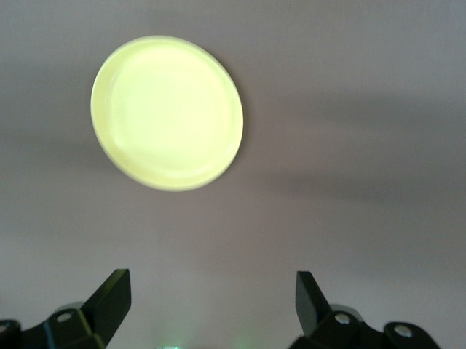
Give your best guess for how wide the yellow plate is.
18.4 centimeters.
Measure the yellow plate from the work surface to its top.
1.5 centimeters.
